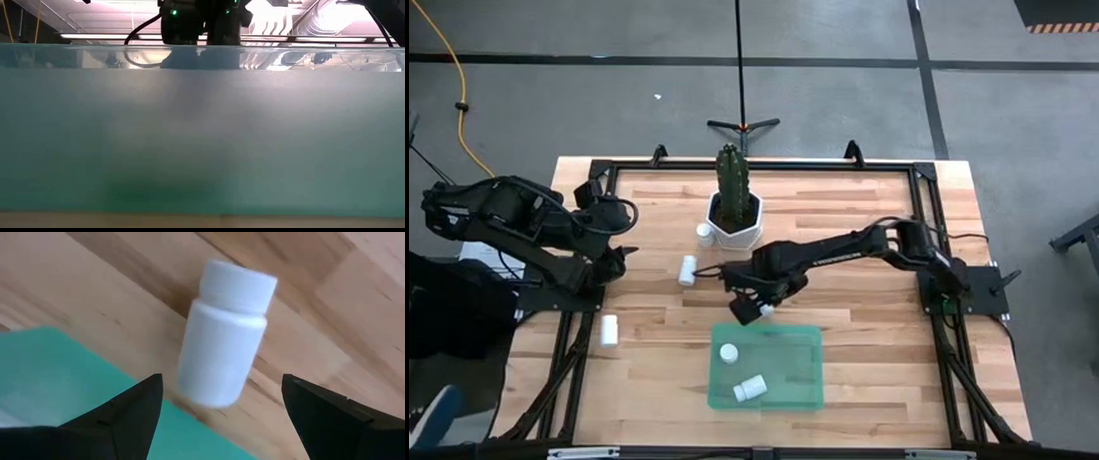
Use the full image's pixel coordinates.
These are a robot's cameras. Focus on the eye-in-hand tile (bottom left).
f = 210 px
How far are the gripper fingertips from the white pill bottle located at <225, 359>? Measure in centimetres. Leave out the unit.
1.5
